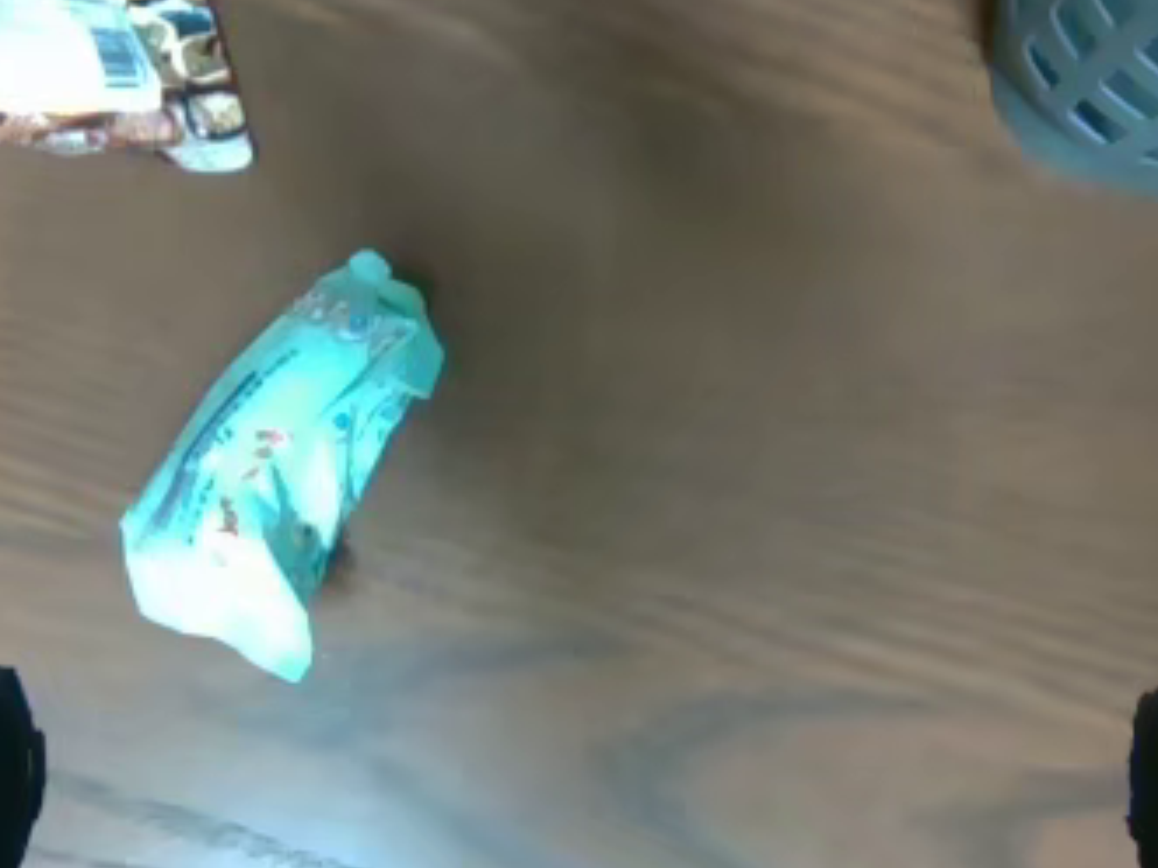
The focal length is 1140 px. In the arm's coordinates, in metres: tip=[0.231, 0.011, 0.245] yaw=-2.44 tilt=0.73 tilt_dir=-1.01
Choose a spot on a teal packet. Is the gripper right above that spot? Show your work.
Teal packet: at (236, 519)
Where the gripper would land: (468, 661)
Error right in the picture ≈ -0.062 m
Error up in the picture ≈ 0.035 m
Picture right, in the arm's axes = (cos(yaw), sin(yaw)) = (cos(-2.44), sin(-2.44)) = (-0.764, -0.645)
Picture up, in the arm's axes = (-sin(yaw), cos(yaw)) = (0.645, -0.764)
Move = error right × picture right + error up × picture up = -0.062 × (-0.764, -0.645) + 0.035 × (0.645, -0.764) = (0.070, 0.013) m
New position = tip + move = (0.231, 0.011) + (0.070, 0.013) = (0.301, 0.024) m
Length of the move = √(0.070² + 0.013²) = 0.071 m
Lined up (within 0.02 m)? 0.071 ≥ 0.02, so no
